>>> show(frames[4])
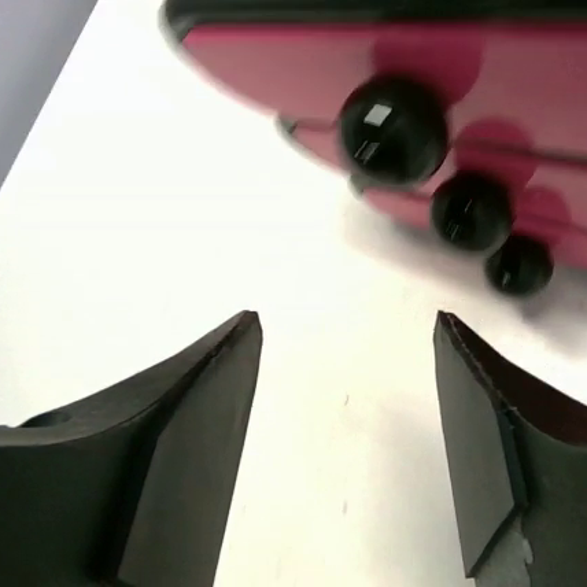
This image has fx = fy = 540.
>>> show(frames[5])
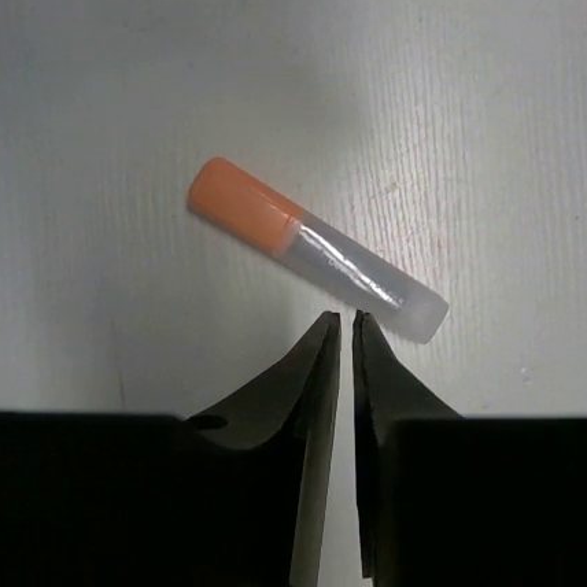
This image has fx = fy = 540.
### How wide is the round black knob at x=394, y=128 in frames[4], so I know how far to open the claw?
2.8 centimeters

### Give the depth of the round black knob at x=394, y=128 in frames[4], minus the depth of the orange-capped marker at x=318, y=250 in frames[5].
-9.0 centimeters

